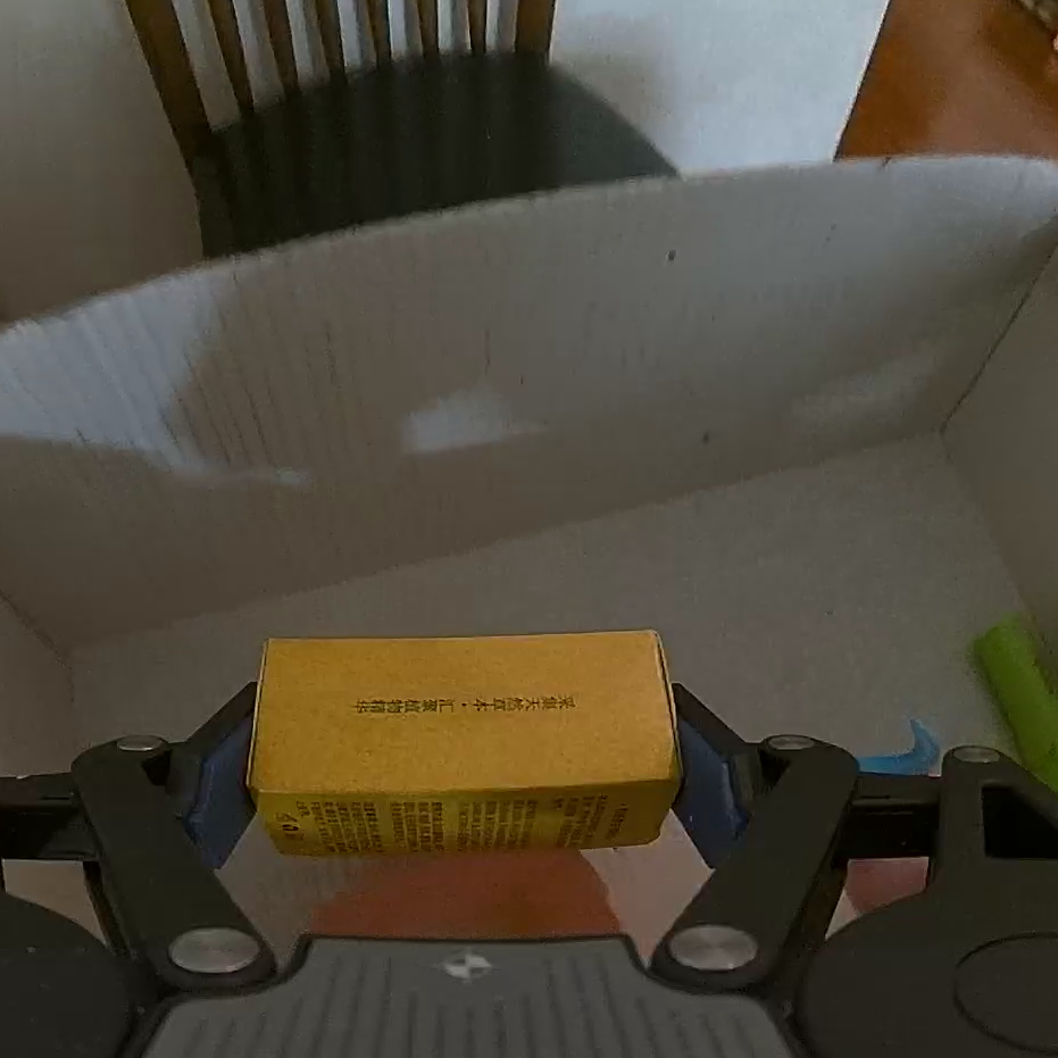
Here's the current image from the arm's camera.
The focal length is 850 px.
(1) Figure out the length of the yellow box at (414, 741). Report lengths in mm.
Solution: 63 mm.
(2) Let me know the depth of the yellow box at (414, 741). Report lengths in mm.
Solution: 121 mm.
(3) teleop here, will the yellow box at (414, 741) fit between the pads at 56 mm open? (yes/no)
Solution: Yes.
